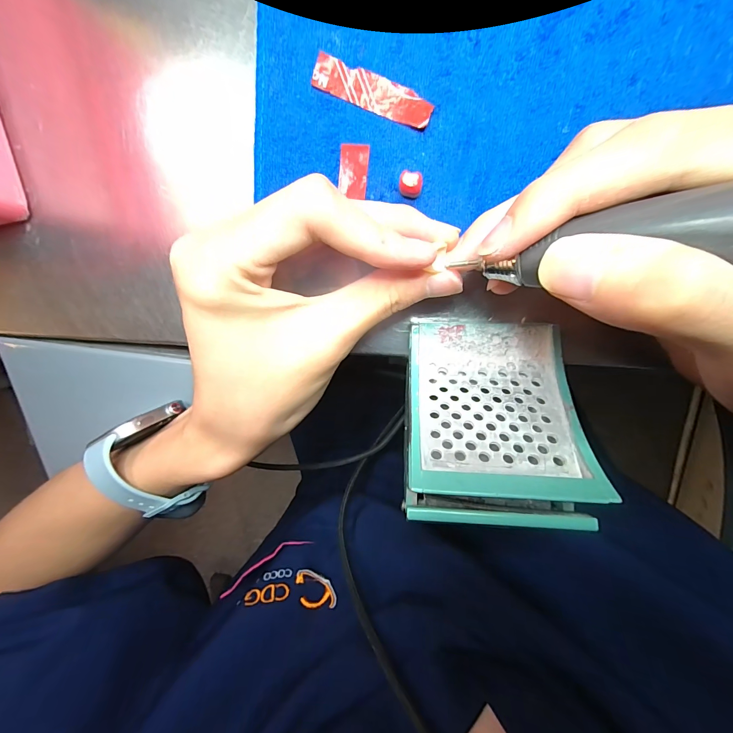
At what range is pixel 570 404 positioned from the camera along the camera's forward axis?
15.0cm

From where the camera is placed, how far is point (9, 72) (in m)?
0.182

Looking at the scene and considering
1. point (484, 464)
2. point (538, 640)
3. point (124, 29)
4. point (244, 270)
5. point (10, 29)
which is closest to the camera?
point (244, 270)

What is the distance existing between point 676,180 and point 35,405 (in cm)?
38.2

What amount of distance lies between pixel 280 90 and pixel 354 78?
3.6 centimetres

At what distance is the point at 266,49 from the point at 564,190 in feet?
0.527

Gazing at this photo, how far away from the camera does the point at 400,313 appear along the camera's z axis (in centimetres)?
18.3

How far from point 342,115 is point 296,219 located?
0.315 feet

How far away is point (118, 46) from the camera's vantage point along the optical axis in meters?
0.236

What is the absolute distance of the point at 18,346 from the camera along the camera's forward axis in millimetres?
239

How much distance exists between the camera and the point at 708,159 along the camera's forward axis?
77 millimetres

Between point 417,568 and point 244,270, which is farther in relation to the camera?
point 417,568

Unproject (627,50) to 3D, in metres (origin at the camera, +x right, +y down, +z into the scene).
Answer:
(0.112, -0.136, 0.144)

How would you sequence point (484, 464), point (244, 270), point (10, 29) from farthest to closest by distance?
point (10, 29) > point (484, 464) > point (244, 270)

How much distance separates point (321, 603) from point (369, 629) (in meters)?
0.042

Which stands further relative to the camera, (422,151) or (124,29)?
(124,29)

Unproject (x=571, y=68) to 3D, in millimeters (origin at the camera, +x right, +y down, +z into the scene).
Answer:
(91, -131, 147)

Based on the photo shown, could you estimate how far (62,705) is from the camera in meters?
0.178

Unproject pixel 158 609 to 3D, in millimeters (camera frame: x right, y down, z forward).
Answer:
(-148, 172, 237)

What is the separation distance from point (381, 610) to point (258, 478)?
4.028ft

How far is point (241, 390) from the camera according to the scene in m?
0.133

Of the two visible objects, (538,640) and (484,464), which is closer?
(484,464)

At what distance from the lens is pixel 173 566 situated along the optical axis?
292mm
